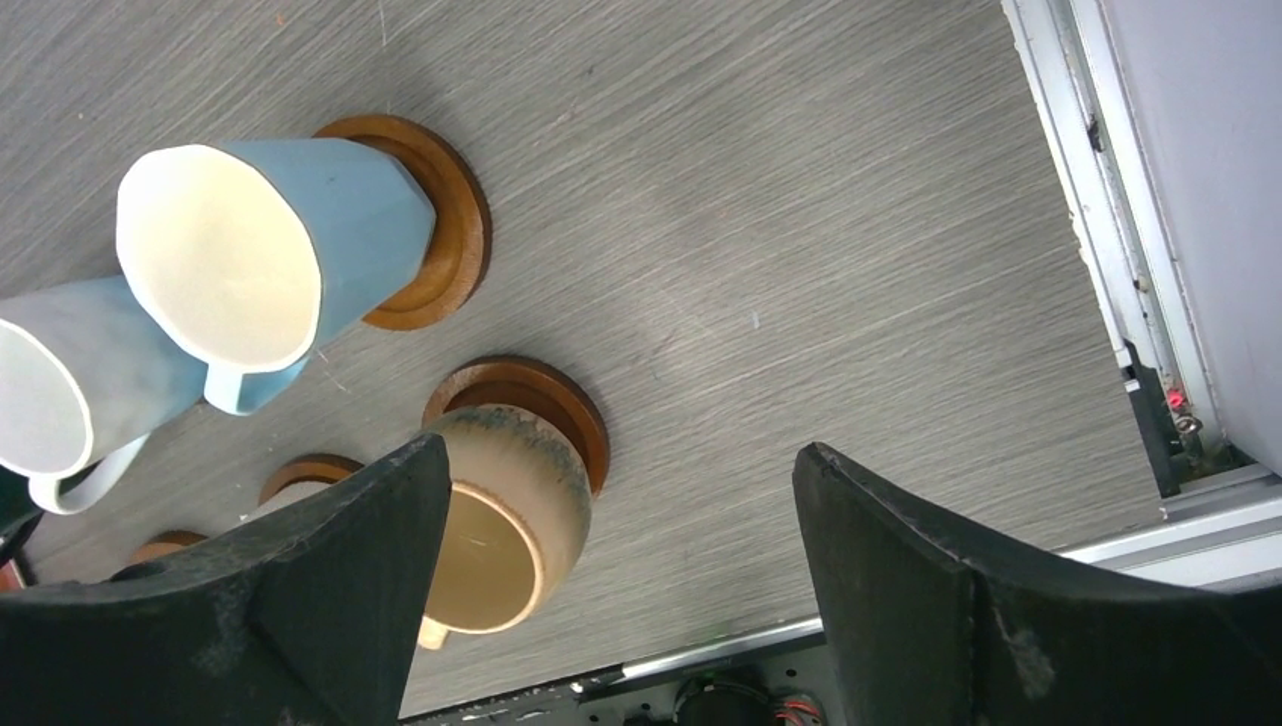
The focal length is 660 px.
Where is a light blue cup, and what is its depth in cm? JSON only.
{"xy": [274, 230], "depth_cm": 22.4}
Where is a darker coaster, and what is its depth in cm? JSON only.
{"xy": [318, 468], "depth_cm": 40.2}
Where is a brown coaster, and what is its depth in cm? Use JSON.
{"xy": [434, 295], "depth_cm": 34.0}
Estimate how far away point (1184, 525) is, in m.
0.33
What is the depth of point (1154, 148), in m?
0.30
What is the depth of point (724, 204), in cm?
30.6
